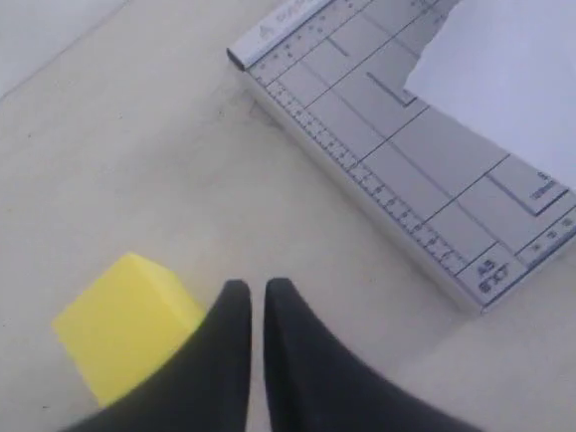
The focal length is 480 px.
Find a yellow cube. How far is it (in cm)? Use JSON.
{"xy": [136, 314], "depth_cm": 25.8}
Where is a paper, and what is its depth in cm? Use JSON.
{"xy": [497, 69], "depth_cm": 27.6}
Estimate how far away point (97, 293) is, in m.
0.269
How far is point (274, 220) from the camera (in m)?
0.320
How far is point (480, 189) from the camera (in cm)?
25.6
